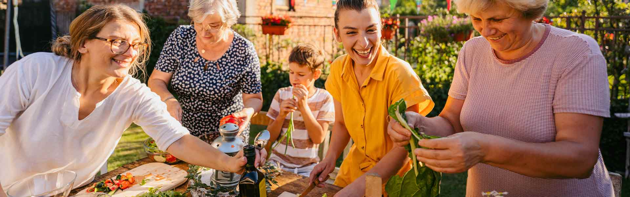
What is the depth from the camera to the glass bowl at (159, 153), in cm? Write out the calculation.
Opposite edges: (145, 140), (176, 163)
True size across the view ≈ 21.1 cm
Size in pixels = √((176 − 145)² + (163 − 140)²) = 39 px
Focal length ≈ 440 px
Distance from the camera = focal length × true size / size in pixels = 440 × 21.1 / 39 = 238.1 cm
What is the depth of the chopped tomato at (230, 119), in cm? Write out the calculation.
Opposite edges: (219, 121), (242, 120)
True size across the view ≈ 10.7 cm
Size in pixels = √((242 − 219)² + (121 − 120)²) = 23 px
Distance from the camera = focal length × true size / size in pixels = 440 × 10.7 / 23 = 204.7 cm
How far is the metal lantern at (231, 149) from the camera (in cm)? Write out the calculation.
Opposite edges: (232, 123), (221, 187)
True size across the view ≈ 28.6 cm
Size in pixels = √((232 − 221)² + (187 − 123)²) = 65 px
Distance from the camera = focal length × true size / size in pixels = 440 × 28.6 / 65 = 193.6 cm
